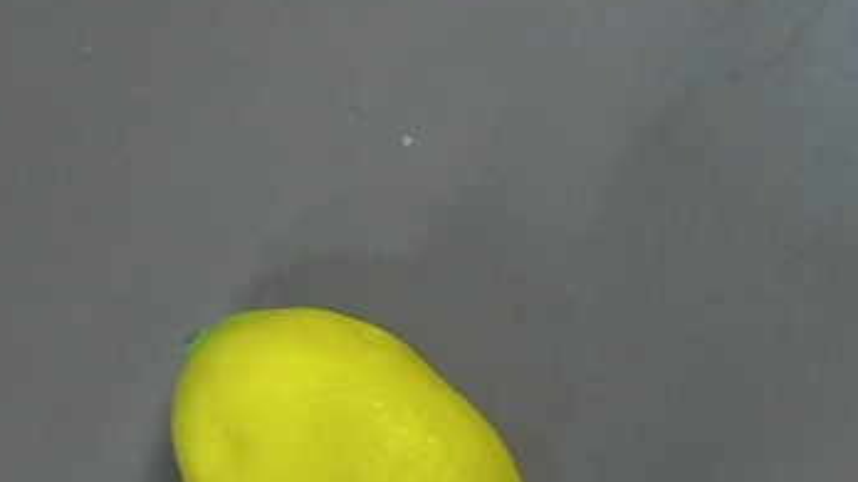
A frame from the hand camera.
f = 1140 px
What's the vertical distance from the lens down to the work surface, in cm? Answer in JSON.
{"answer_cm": 29.2}
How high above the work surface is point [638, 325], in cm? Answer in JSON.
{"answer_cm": 0.0}
